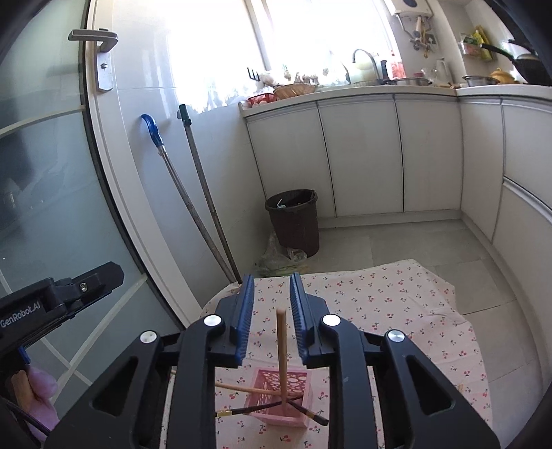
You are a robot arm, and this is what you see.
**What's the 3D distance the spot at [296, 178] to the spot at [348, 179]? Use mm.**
280

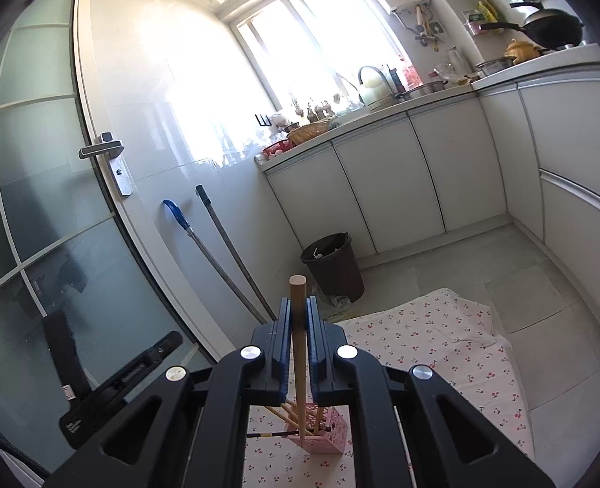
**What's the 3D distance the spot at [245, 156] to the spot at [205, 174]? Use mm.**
353

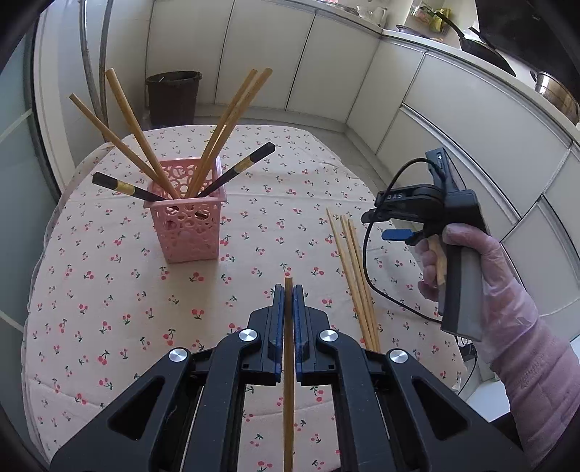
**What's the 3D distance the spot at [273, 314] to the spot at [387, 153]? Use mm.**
1083

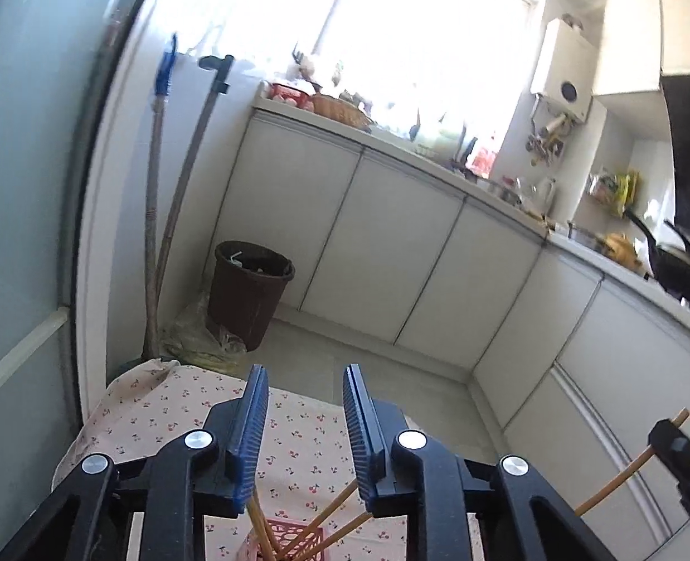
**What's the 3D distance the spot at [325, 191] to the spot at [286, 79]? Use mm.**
604

